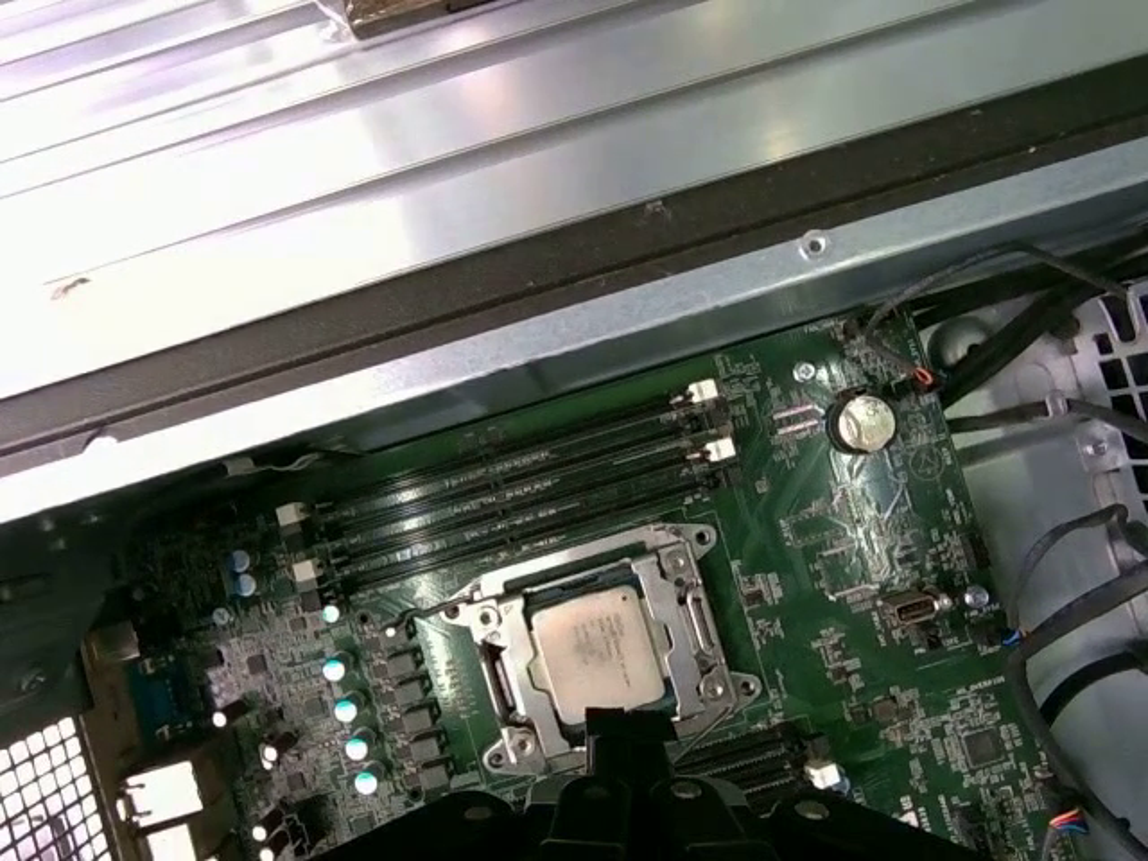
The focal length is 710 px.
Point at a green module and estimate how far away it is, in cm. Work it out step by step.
Pixel: (417, 610)
Edge pixels: (241, 770), (990, 573)
Span in the image = √((990 − 241)² + (770 − 573)²) = 774 px
True span ≈ 28.1 cm
Distance = focal length × true span / span in the image = 710 × 28.1 / 774 = 25.8 cm
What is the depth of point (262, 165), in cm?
28.4
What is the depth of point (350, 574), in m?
0.256
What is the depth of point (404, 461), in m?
0.257
